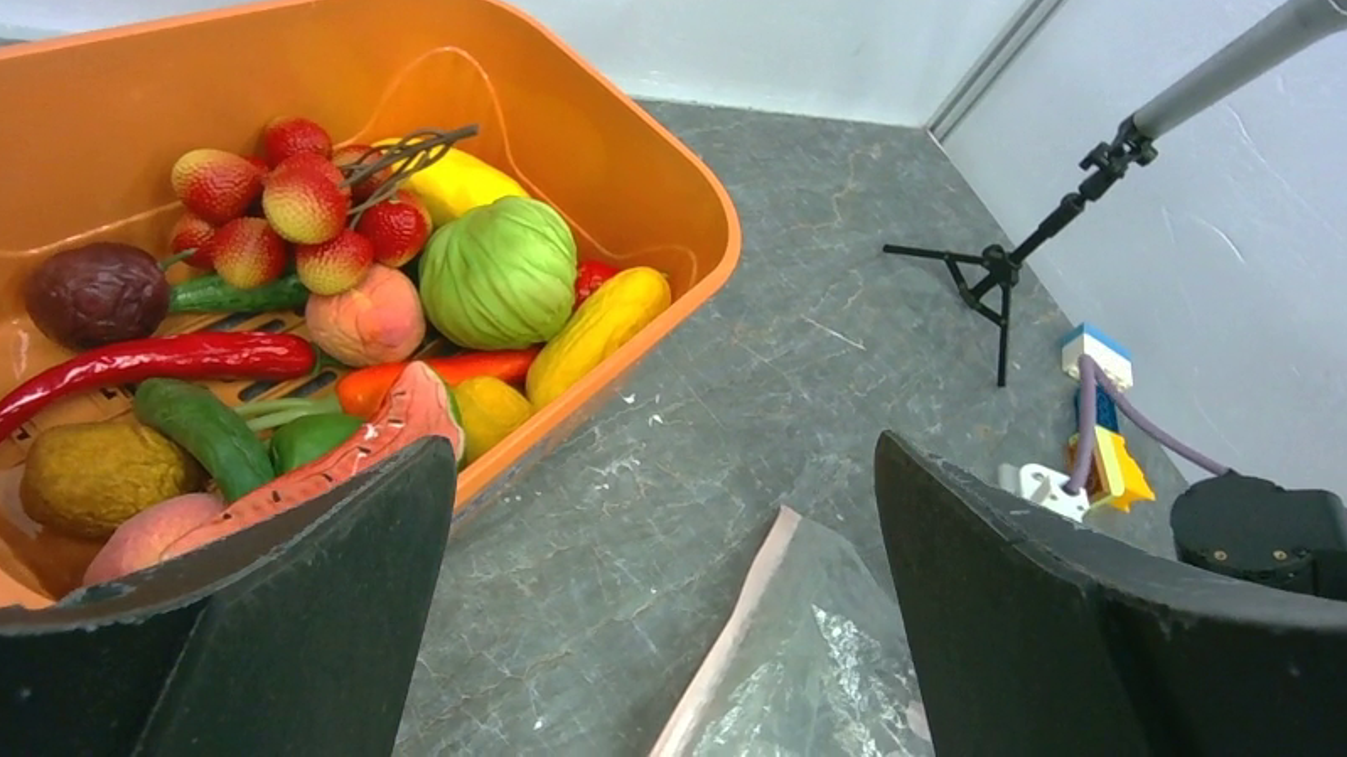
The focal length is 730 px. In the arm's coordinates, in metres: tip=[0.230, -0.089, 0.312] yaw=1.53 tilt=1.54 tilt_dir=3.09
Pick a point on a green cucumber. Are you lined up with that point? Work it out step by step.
Green cucumber: at (179, 410)
Spot straight below the gripper: (447, 728)
Gap right in the image ≈ -0.156 m
Gap up in the image ≈ 0.113 m
Image right, in the arm's axes = (cos(yaw), sin(yaw)) = (cos(1.53), sin(1.53)) = (0.041, 0.999)
Image up, in the arm's axes = (-sin(yaw), cos(yaw)) = (-0.999, 0.041)
Move = gap right × image right + gap up × image up = -0.156 × (0.041, 0.999) + 0.113 × (-0.999, 0.041) = (-0.119, -0.151) m
New position = tip + move = (0.230, -0.089) + (-0.119, -0.151) = (0.111, -0.240) m
Distance to move = √((-0.119)² + (-0.151)²) = 0.192 m
Lined up (within 0.02 m)? 0.192 ≥ 0.02, so no
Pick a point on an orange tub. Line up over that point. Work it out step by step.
Orange tub: at (388, 58)
Spot straight below the gripper: (447, 728)
Gap right in the image ≈ -0.121 m
Gap up in the image ≈ 0.360 m
Image right, in the arm's axes = (cos(yaw), sin(yaw)) = (cos(1.53), sin(1.53)) = (0.041, 0.999)
Image up, in the arm's axes = (-sin(yaw), cos(yaw)) = (-0.999, 0.041)
Move = gap right × image right + gap up × image up = -0.121 × (0.041, 0.999) + 0.360 × (-0.999, 0.041) = (-0.365, -0.106) m
New position = tip + move = (0.230, -0.089) + (-0.365, -0.106) = (-0.135, -0.195) m
Distance to move = √((-0.365)² + (-0.106)²) = 0.380 m
Lined up already (within 0.02 m)? 0.380 ≥ 0.02, so no
